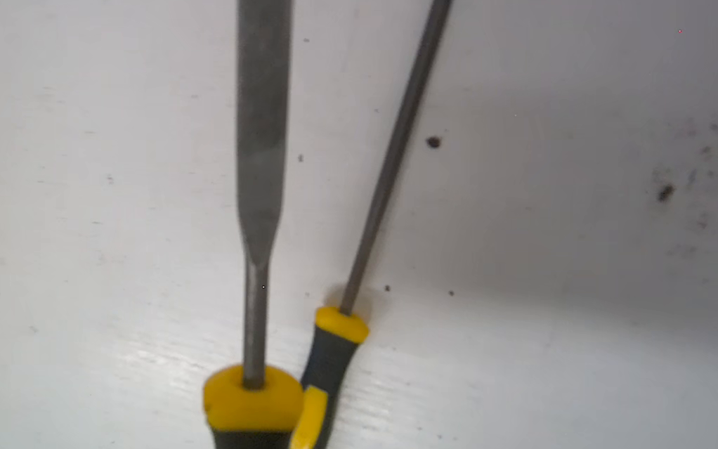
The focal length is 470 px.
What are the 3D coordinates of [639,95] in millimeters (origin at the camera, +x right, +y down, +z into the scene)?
(65, -29, 139)

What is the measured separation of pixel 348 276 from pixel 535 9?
82 millimetres

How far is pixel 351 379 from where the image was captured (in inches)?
6.12

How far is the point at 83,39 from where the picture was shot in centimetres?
14.9

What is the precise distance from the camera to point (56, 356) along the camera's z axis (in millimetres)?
168

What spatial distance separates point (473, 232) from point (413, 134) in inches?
1.21

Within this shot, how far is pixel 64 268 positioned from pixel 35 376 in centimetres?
5.0

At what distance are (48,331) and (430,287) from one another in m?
0.147

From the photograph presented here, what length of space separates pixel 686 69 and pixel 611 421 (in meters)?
0.086

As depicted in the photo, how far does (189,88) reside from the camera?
149mm

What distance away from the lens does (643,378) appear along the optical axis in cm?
14.8

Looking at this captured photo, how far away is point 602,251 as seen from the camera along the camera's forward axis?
0.145 metres

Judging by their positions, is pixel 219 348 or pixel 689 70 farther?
pixel 219 348

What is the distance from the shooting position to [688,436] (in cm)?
14.9

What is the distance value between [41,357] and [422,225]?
0.157 meters

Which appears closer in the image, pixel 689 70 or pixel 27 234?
pixel 689 70

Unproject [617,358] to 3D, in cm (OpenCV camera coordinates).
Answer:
(6.6, 3.4, 14.8)

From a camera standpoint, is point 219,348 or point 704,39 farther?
point 219,348

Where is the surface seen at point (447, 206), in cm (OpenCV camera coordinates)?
(2.3, -0.4, 14.6)

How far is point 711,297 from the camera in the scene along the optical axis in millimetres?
144

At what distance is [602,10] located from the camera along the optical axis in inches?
5.41
